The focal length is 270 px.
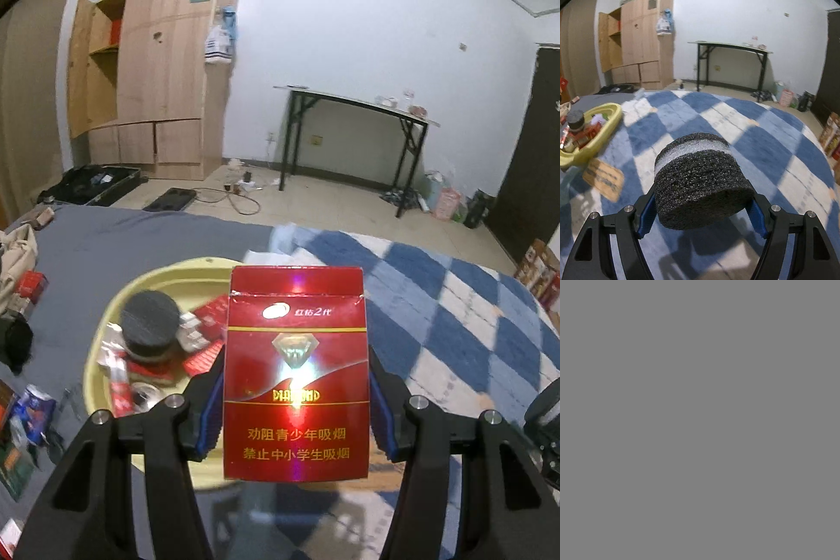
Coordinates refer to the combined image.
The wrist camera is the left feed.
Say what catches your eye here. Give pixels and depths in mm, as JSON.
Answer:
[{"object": "yellow oval basin", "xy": [159, 275], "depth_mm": 343}, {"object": "red cigarette box", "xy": [294, 370], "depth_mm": 96}, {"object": "black foam cylinder", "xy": [150, 324], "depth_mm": 236}, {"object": "black-legged table", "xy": [353, 99], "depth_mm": 1248}]

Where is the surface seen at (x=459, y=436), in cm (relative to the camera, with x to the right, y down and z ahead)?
(5.6, 5.0, 5.8)

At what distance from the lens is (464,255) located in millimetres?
1493

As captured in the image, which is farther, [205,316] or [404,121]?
[404,121]

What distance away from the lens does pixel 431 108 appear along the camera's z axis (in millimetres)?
1483

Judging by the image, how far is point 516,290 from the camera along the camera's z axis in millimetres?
411

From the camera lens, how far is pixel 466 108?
4.535 feet

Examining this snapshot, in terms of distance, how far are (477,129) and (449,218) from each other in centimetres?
85.4

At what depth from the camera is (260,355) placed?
0.324ft

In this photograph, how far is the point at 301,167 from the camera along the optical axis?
79.51 inches

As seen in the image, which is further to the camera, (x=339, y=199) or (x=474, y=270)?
(x=339, y=199)

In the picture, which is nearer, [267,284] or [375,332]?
[267,284]

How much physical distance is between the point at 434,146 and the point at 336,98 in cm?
102.7

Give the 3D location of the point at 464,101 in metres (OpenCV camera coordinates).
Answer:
(1.443, -1.443, 1.351)

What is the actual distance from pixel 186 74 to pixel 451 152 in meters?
2.104

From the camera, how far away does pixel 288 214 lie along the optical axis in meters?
1.517

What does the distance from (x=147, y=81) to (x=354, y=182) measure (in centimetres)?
180.0

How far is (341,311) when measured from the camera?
106 mm
